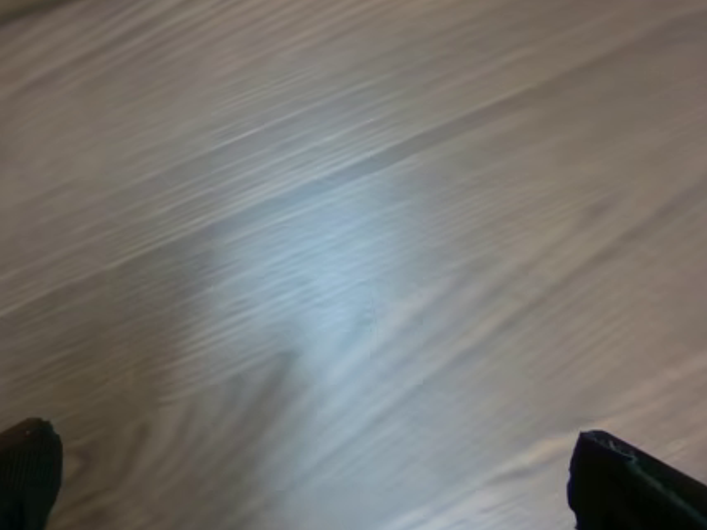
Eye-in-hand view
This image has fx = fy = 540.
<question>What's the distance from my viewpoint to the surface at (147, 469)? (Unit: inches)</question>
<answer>12 in</answer>
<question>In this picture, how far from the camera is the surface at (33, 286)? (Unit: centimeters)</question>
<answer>30 cm</answer>
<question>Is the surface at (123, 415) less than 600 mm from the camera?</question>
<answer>Yes</answer>
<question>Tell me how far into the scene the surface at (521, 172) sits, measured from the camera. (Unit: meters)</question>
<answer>0.37 m</answer>
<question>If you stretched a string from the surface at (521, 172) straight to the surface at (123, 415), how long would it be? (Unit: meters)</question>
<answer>0.29 m</answer>
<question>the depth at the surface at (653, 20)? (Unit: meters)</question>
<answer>0.40 m</answer>
